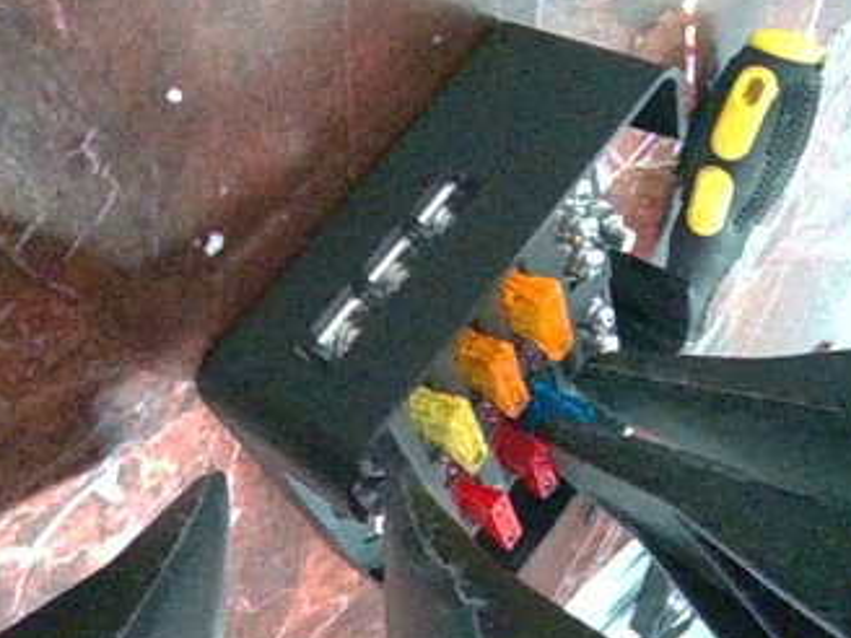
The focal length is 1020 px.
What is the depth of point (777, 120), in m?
0.239
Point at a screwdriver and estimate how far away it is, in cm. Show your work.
Location: (748, 138)
Edges: (683, 156), (773, 201)
Span in the image = √((773 − 683)² + (201 − 156)²) = 101 px
Real span ≈ 2.4 cm
Distance = focal length × real span / span in the image = 1020 × 2.4 / 101 = 24.2 cm
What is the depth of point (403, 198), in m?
0.160
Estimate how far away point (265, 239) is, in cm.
15.7
